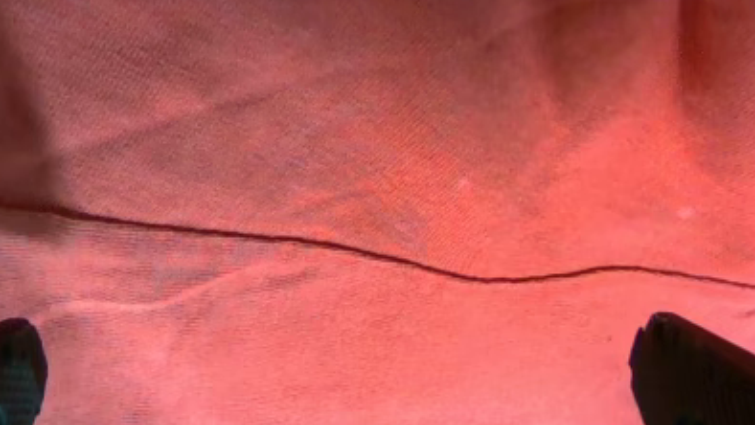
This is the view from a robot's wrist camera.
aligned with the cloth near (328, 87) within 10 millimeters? Nope.
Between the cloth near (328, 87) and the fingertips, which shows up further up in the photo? The cloth near (328, 87).
